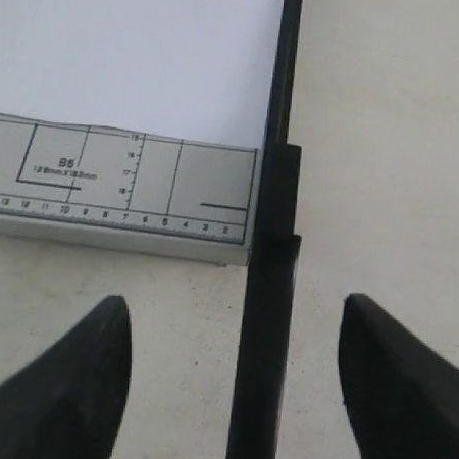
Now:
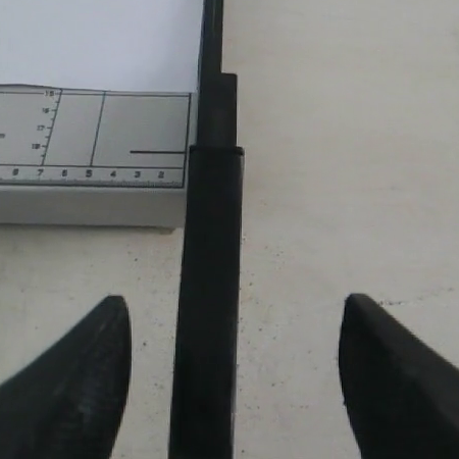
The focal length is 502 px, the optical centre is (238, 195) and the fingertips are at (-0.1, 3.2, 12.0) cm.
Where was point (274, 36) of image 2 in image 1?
[338, 73]
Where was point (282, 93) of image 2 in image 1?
[337, 136]
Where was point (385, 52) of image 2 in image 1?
[438, 101]
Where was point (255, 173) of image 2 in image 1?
[304, 221]
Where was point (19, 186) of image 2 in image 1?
[108, 228]
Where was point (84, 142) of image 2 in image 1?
[162, 190]
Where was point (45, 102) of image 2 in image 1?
[130, 146]
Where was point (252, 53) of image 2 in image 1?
[316, 90]
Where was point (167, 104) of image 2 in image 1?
[235, 158]
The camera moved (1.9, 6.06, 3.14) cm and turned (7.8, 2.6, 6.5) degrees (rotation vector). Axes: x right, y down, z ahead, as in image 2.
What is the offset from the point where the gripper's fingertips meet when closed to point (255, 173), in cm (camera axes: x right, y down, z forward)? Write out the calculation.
Match in image 1: (304, 221)
Lens distortion: small
With the camera's turn undone = (304, 221) rotated by (-7.8, -2.6, -6.5) degrees = (288, 284)
Parallax in y = 284 − 173 = 111 px
Pixels from centre = 284 − 195 = 89 px
Depth = (focal length × move down − pixels from centre × move ahead) / parallax = (502 × 6.06 − 89 × 3.14) / 111 = (3042.12 − 279.46) / 111 = 2762.66 / 111 = 24.9 cm
Right of the camera = (x − centre x) × depth / focal length = (255 − 238) × 24.9 / 502 = 0.8 cm
Down from the camera = (y − centre y) × depth / focal length = (173 − 195) × 24.9 / 502 = -1.1 cm
Offset = (right, down, depth) − fingertips = (0.8, -1.1, 24.9) − (-0.1, 3.2, 12.0) = (0.9, -4.3, 12.9) cm
Between the fingers? no
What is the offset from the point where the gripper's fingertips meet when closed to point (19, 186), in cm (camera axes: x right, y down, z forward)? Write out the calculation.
Match in image 1: (108, 228)
Lens distortion: small
With the camera's turn undone = (108, 228) rotated by (-7.8, -2.6, -6.5) degrees = (89, 315)
Parallax in y = 315 − 186 = 129 px
Pixels from centre = 315 − 195 = 120 px
Depth = (focal length × move down − pixels from centre × move ahead) / parallax = (502 × 6.06 − 120 × 3.14) / 129 = (3042.12 − 376.8) / 129 = 2665.32 / 129 = 20.7 cm
Right of the camera = (x − centre x) × depth / focal length = (19 − 238) × 20.7 / 502 = -9.0 cm
Down from the camera = (y − centre y) × depth / focal length = (186 − 195) × 20.7 / 502 = -0.4 cm
Offset = (right, down, depth) − fingertips = (-9.0, -0.4, 20.7) − (-0.1, 3.2, 12.0) = (-8.9, -3.6, 8.7) cm
Between the fingers? no
